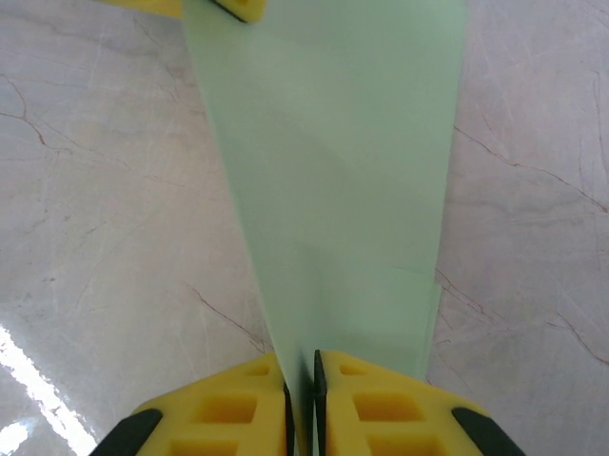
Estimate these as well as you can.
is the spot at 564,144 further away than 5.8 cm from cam yes
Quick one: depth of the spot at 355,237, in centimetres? around 12.3 cm
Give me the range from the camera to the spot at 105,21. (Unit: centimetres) around 13.1 cm
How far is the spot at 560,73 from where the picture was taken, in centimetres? around 14.7 cm
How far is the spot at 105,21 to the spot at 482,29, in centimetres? around 14.3 cm
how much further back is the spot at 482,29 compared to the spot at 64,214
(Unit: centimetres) around 3.4 cm
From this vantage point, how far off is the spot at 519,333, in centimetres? around 12.0 cm
